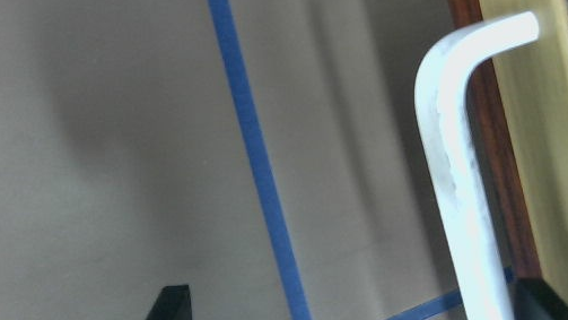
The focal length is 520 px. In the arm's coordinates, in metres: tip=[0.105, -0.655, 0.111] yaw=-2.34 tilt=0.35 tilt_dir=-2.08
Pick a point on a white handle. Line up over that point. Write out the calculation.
White handle: pixel (449, 171)
Where the gripper would land: (261, 216)
Error right in the picture ~ 0.011 m
Error up in the picture ~ 0.042 m
Picture right, in the arm's axes = (cos(yaw), sin(yaw)) = (cos(-2.34), sin(-2.34)) = (-0.696, -0.718)
Picture up, in the arm's axes = (-sin(yaw), cos(yaw)) = (0.718, -0.696)
Move = error right * picture right + error up * picture up = 0.011 * (-0.696, -0.718) + 0.042 * (0.718, -0.696) = (0.023, -0.037) m
Goal = tip + move = (0.105, -0.655) + (0.023, -0.037) = (0.128, -0.692) m
Length of the move = sqrt(0.023**2 + (-0.037)**2) = 0.044 m
Already lined up (within 0.02 m)? 0.044 >= 0.02, so no
